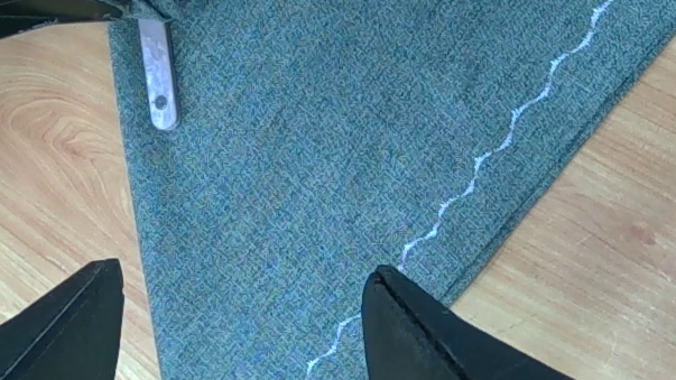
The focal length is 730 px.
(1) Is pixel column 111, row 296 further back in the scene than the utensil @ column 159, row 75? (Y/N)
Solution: N
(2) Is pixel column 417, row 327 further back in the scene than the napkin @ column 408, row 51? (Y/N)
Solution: N
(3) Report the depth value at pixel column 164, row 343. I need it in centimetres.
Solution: Maybe 32.1 centimetres.
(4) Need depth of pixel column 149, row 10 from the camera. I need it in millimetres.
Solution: Estimated at 304 millimetres.
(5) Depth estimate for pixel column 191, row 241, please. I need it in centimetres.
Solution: Maybe 31.7 centimetres.
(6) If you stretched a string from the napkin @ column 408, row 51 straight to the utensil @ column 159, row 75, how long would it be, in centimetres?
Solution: Just about 10.8 centimetres.
